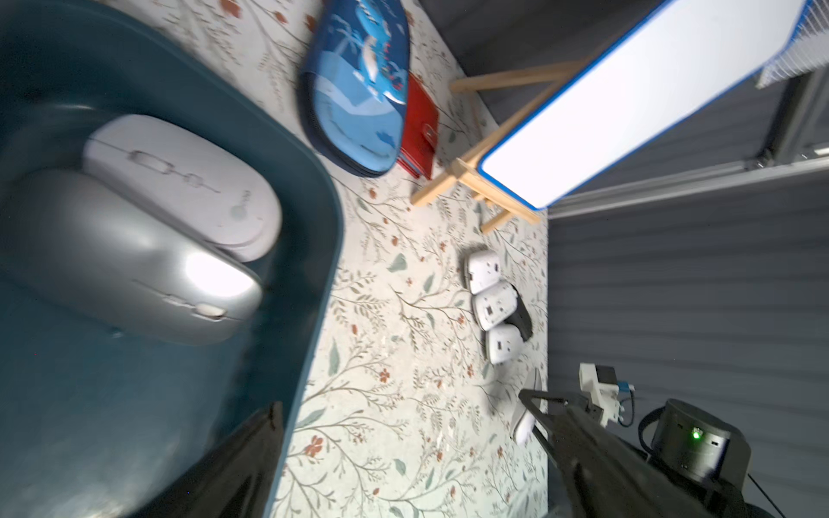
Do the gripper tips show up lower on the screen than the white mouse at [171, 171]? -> yes
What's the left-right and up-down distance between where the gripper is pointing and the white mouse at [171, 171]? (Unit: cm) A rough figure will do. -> left 13; up 6
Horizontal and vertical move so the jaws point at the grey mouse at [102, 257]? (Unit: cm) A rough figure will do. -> left 14; up 3
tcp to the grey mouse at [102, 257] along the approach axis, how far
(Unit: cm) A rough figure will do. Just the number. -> 5
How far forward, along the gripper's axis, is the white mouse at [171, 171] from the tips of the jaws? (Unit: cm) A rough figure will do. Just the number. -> 10
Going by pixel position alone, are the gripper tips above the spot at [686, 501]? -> yes
